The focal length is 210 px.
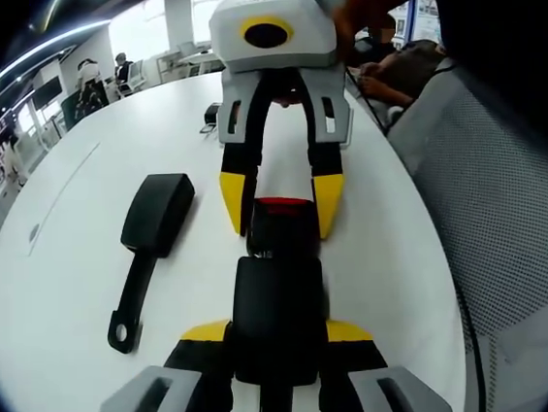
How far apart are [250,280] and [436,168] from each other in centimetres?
23.7

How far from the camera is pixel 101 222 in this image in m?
0.17

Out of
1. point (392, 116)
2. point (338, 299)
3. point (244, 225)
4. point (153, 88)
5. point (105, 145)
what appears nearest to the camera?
point (338, 299)

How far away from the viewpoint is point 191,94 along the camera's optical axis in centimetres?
42.4

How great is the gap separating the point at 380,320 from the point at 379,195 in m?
0.12

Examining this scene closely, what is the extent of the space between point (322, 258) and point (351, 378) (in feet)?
0.33

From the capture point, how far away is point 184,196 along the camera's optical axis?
0.17m

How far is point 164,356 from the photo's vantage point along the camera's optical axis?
0.316ft

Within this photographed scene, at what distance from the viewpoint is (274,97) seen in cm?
16.3

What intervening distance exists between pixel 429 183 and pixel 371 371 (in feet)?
0.75

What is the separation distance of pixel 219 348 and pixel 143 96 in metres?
0.76

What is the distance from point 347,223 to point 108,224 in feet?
0.80

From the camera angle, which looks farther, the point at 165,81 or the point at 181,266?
the point at 165,81

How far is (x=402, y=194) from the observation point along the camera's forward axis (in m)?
0.19

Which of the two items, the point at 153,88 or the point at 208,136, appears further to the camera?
the point at 153,88

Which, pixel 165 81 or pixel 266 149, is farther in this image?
pixel 165 81

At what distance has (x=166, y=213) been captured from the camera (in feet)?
0.47

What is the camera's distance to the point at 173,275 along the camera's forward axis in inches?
5.40

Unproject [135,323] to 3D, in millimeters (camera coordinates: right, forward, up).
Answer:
(-102, 107, -83)

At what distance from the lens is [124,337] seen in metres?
0.10

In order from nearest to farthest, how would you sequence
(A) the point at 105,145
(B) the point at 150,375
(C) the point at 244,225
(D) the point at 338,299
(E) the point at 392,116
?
1. (B) the point at 150,375
2. (D) the point at 338,299
3. (C) the point at 244,225
4. (A) the point at 105,145
5. (E) the point at 392,116

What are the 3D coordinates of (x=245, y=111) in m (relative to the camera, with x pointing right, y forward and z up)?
(-0.020, 0.139, 0.070)

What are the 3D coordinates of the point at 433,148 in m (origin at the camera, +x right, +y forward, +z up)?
(0.195, 0.191, 0.076)
